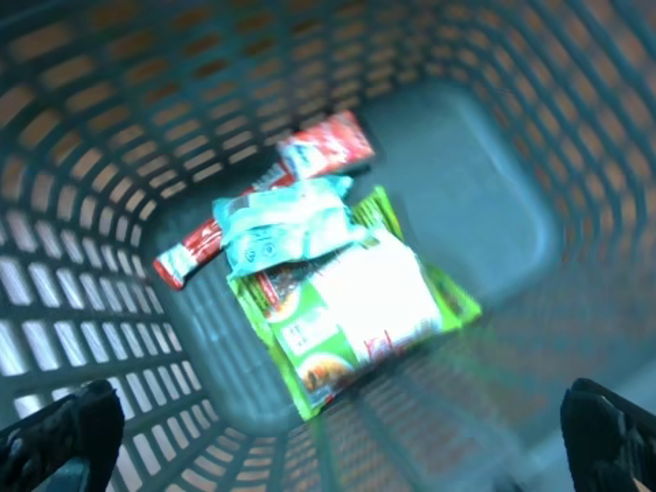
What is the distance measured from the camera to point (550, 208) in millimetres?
410

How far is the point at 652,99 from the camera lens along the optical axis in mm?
283

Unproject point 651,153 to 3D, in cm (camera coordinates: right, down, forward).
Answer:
(22.4, -6.4, 29.7)

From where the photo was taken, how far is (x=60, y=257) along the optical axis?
0.907 ft

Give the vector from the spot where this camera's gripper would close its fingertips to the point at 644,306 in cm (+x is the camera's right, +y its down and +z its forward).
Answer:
(16.1, -0.3, 12.6)

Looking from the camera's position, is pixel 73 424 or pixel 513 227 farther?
pixel 513 227

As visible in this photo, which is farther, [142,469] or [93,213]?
[93,213]

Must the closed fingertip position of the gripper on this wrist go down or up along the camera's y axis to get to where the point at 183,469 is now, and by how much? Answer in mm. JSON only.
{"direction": "down", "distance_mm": 98}

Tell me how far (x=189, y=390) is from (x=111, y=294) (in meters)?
0.092

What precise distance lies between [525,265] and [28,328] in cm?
38.0

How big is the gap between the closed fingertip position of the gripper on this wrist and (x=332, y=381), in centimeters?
23.3

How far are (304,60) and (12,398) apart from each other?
0.271 metres

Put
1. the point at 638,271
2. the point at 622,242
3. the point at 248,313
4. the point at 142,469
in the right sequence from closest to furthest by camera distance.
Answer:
the point at 142,469, the point at 638,271, the point at 622,242, the point at 248,313

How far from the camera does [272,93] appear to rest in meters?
0.343

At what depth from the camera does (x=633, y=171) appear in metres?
0.313

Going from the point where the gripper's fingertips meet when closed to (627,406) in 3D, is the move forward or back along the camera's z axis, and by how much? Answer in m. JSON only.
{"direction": "back", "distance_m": 0.020}

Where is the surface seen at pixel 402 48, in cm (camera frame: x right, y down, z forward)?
(6.4, -17.0, 37.9)

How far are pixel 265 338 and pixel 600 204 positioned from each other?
29.8 cm

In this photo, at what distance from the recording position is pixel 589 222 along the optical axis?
0.364 metres

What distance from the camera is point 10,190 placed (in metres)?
0.250

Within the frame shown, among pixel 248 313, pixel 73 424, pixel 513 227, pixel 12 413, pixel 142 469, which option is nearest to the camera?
pixel 73 424

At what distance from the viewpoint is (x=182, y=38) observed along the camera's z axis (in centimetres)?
26.2

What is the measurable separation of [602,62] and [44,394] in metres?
0.391

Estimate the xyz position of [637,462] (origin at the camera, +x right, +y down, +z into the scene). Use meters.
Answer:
(0.051, 0.035, 0.070)

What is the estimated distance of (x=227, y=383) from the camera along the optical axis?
1.248 ft

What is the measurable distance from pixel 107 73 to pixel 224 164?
0.144 m

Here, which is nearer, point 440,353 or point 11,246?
point 11,246
